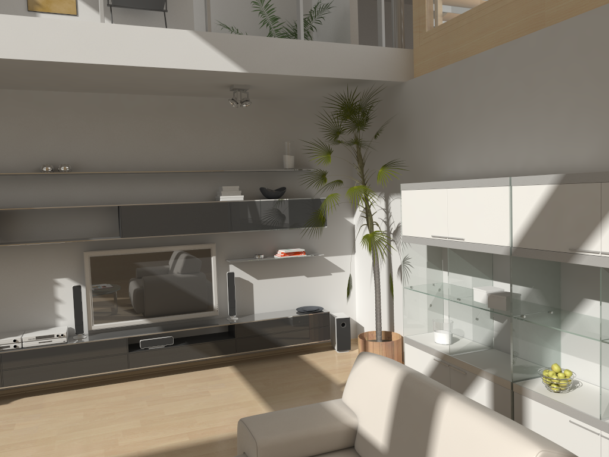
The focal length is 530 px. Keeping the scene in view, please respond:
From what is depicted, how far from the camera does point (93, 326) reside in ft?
16.0

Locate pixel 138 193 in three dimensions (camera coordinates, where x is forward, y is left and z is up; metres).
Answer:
(5.07, 1.60, 0.34)

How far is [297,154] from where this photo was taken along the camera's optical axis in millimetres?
5663

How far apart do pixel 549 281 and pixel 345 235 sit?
2.84 m

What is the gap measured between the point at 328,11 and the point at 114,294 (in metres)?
3.85

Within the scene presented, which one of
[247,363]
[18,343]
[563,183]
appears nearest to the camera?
[563,183]

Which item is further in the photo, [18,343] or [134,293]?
[134,293]

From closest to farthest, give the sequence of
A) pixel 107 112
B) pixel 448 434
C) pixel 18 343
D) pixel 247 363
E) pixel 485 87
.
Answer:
pixel 448 434 → pixel 485 87 → pixel 18 343 → pixel 107 112 → pixel 247 363

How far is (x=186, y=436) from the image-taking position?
376 cm

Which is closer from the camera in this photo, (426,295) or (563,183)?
(563,183)

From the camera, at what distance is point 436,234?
152 inches

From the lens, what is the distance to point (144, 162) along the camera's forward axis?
16.7 feet

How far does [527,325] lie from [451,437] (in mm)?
1504

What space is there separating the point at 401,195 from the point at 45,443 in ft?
10.6

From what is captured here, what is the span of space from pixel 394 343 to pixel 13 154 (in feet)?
12.5

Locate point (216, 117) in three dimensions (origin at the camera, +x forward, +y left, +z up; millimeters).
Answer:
(5319, 891, 1119)

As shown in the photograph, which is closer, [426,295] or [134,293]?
[426,295]

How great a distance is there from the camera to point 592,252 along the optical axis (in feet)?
8.72

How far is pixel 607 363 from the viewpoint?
2.67 metres

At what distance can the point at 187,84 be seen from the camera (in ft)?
15.3

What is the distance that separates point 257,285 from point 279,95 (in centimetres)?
197

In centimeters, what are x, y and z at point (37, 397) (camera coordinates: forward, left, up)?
(462, 234, -148)

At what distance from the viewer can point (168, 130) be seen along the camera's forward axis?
16.9 ft
